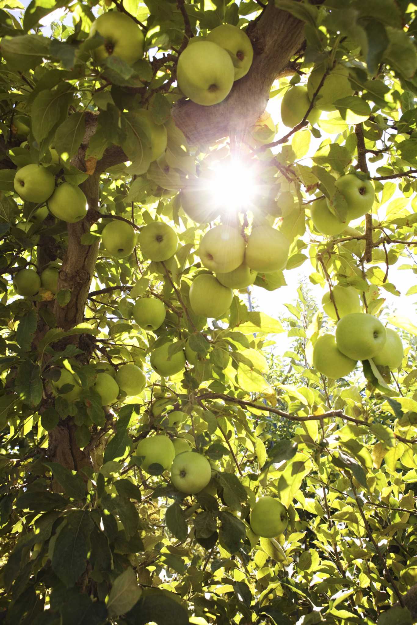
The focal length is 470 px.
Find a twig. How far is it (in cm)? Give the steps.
Location: (376, 547)
Opposite edges: (350, 479), (402, 607)
Size in the image = sqrt((402 - 350)^2 + (607 - 479)^2) = 138 px
Real size: about 24.5 cm
Depth = focal length * real size / size in the image = 470 * 24.5 / 138 = 83.4 cm
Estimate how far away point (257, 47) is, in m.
0.606
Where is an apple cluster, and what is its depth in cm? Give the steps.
Location: (354, 337)
Opposite edges: (322, 298), (389, 368)
Size in the image = sqrt((389 - 322)^2 + (368 - 298)^2) = 97 px
Real size: about 13.2 cm
Depth = focal length * real size / size in the image = 470 * 13.2 / 97 = 64.0 cm
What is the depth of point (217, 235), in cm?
60.1
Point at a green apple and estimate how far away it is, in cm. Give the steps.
Location: (205, 73)
Opposite edges: (199, 41), (211, 105)
Size in the image = sqrt((211 - 199)^2 + (105 - 41)^2) = 65 px
Real size: about 7.3 cm
Depth = focal length * real size / size in the image = 470 * 7.3 / 65 = 52.8 cm
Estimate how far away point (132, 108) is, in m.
0.513
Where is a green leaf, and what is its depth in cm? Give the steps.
Location: (72, 547)
Opposite edges: (64, 583), (81, 510)
Size in the image = sqrt((81 - 64)^2 + (583 - 510)^2) = 75 px
Real size: about 8.4 cm
Depth = focal length * real size / size in the image = 470 * 8.4 / 75 = 52.6 cm
